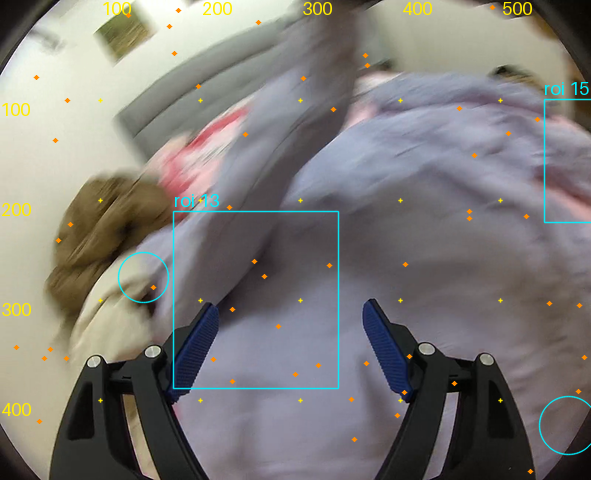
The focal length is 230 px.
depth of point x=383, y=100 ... 44 centimetres
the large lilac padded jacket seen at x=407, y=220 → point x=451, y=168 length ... 10 centimetres
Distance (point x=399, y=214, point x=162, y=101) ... 182 centimetres
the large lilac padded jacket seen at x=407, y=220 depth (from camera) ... 20 centimetres
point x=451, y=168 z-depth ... 20 centimetres
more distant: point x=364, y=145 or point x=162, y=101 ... point x=162, y=101
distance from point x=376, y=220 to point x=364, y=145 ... 17 centimetres
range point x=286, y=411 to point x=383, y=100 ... 61 centimetres
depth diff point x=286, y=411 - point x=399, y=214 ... -7 centimetres
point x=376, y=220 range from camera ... 22 centimetres
